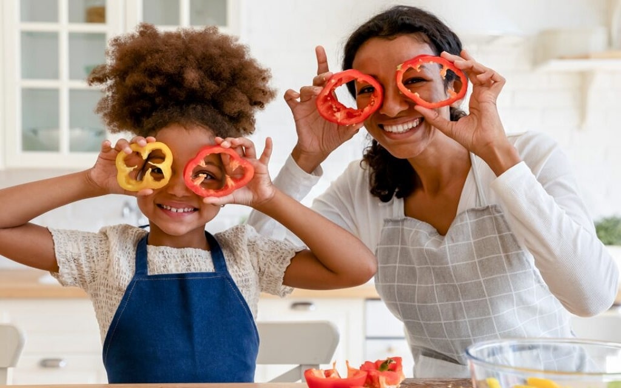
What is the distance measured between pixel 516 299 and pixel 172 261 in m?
0.72

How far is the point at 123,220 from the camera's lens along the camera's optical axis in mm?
3219

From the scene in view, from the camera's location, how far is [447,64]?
1369 millimetres

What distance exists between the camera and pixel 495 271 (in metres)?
1.53

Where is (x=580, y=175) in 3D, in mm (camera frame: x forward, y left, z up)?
(3332, -1245, 85)

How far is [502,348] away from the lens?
3.01 feet

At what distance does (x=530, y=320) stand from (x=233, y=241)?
658 mm

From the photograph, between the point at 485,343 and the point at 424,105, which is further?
the point at 424,105

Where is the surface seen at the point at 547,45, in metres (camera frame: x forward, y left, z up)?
(3.23, -1.06, 0.67)

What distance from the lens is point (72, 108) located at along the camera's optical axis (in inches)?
118

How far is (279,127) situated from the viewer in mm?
3291

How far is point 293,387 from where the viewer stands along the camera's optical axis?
1.16 m

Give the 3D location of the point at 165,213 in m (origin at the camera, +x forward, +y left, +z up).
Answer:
(1.30, 0.26, -0.03)

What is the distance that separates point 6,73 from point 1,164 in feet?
1.22

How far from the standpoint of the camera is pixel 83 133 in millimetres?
2992

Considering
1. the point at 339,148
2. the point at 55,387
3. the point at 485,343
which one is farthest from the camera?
the point at 339,148

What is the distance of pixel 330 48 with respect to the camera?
332cm

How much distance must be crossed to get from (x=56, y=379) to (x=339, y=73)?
1.80m

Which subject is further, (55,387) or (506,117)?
(506,117)

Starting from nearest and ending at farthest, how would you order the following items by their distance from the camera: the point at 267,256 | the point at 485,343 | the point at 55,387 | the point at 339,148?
the point at 485,343, the point at 55,387, the point at 267,256, the point at 339,148

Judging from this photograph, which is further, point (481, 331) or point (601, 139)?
point (601, 139)

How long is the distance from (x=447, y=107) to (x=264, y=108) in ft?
1.29

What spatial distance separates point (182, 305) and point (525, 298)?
2.37ft
